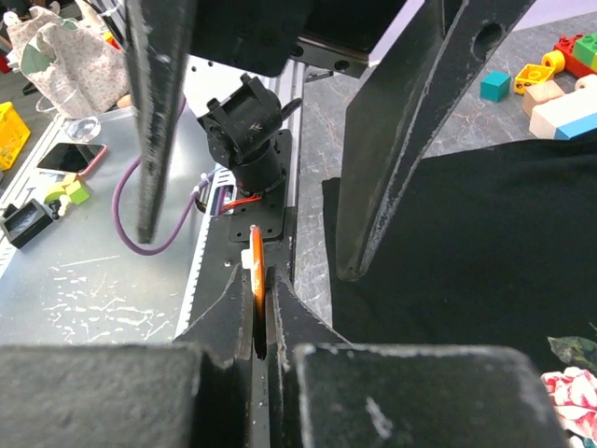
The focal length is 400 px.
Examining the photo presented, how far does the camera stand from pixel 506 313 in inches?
14.40

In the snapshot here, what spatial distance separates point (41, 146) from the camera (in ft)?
2.59

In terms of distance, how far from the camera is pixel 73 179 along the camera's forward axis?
25.42 inches

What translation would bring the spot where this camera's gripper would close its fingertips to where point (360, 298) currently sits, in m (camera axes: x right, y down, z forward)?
(0.075, 0.057, 0.260)

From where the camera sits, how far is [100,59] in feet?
2.56

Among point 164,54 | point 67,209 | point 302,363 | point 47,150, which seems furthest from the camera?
point 47,150

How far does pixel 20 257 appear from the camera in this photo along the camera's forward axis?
0.59 m

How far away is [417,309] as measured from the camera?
38.7 centimetres

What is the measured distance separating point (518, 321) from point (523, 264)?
58mm

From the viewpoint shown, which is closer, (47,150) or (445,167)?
(445,167)

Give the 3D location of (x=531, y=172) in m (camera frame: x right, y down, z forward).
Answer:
(0.243, -0.054, 0.442)

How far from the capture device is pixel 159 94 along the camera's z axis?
0.332 ft

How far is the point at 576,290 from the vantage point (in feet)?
1.19

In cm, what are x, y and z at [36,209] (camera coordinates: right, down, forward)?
(-43.3, -2.4, 63.1)

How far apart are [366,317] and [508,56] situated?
436 millimetres

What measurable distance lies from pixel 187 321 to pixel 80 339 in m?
0.14

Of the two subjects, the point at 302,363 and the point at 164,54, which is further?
the point at 164,54

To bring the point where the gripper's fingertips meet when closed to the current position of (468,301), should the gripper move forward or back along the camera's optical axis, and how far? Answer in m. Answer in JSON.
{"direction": "forward", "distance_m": 0.231}

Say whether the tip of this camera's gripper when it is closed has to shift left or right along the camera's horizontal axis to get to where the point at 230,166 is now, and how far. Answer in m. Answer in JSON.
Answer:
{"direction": "left", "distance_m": 0.066}

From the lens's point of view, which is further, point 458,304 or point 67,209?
point 67,209

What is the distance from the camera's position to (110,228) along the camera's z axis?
58.2 cm

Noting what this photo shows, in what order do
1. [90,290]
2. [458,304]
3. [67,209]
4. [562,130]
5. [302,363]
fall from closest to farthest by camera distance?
[302,363], [458,304], [562,130], [90,290], [67,209]

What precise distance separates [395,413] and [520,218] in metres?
0.44

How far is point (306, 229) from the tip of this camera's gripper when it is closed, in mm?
338

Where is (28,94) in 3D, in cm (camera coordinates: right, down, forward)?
(-222.0, -106.4, 312.5)

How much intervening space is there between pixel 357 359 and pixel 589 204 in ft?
1.52

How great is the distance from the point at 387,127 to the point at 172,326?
1.283ft
